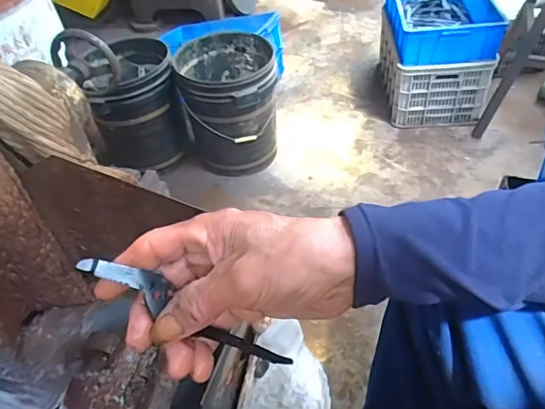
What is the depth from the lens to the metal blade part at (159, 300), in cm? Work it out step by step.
Opposite edges: (76, 265), (292, 363)
Physical size across the view ≈ 15.0 cm
Apparent size = √((292 - 76)² + (363 - 265)²) = 237 px
Focal length ≈ 470 px
Distance = focal length × physical size / apparent size = 470 × 15.0 / 237 = 29.7 cm
